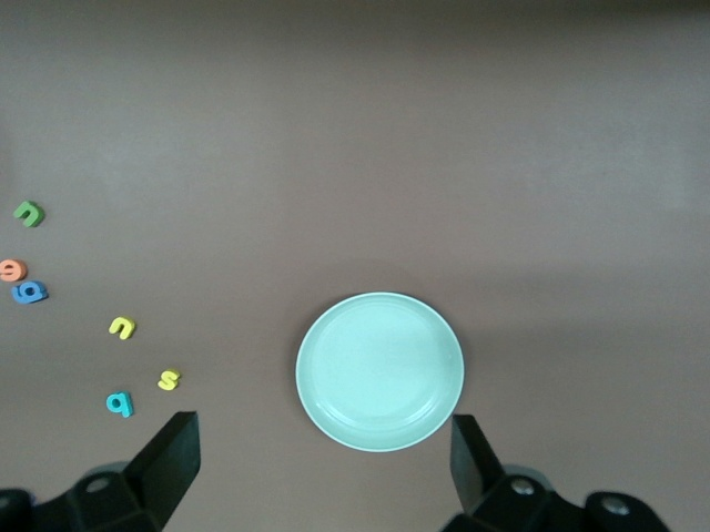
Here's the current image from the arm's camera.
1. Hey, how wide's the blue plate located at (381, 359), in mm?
About 198 mm, judging by the image.
